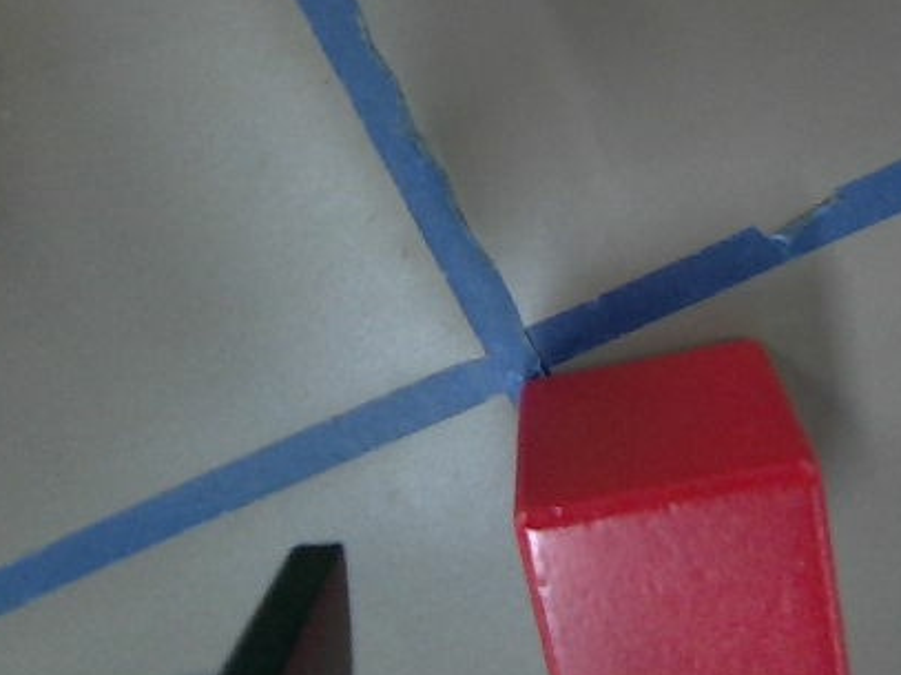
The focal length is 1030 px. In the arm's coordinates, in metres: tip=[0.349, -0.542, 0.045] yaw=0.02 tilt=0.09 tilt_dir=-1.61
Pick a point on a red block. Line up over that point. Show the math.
Red block: at (678, 554)
Where the gripper would land: (653, 559)
Gap right in the picture ~ 0.004 m
Gap up in the picture ~ 0.001 m
Picture right, in the arm's axes = (cos(yaw), sin(yaw)) = (cos(0.02), sin(0.02)) = (1.000, 0.020)
Picture up, in the arm's axes = (-sin(yaw), cos(yaw)) = (-0.020, 1.000)
Move = gap right * picture right + gap up * picture up = 0.004 * (1.000, 0.020) + 0.001 * (-0.020, 1.000) = (0.004, 0.001) m
Target = tip + move = (0.349, -0.542) + (0.004, 0.001) = (0.353, -0.541) m
Distance to move = sqrt(0.004**2 + 0.001**2) = 0.004 m
Already lined up (within 0.02 m)? 0.004 < 0.02, so yes
